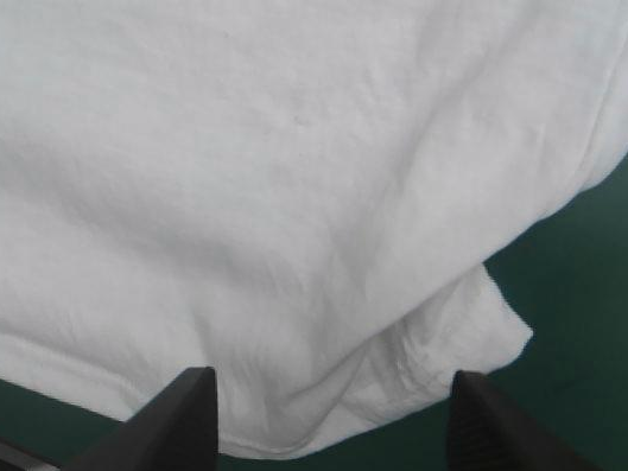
Operator: Gripper needs to go left or right to reach the T-shirt located at (257, 202)?
Robot: That's left.
Operator: Which direction, up or down in its own view, must the hand go to point right at the T-shirt located at (257, 202)?
Robot: Should be up.
Operator: Along the gripper's pointing direction, how far is the fingertip plane from the T-shirt located at (257, 202) (centimetres)?
Robot: 6.8 cm.
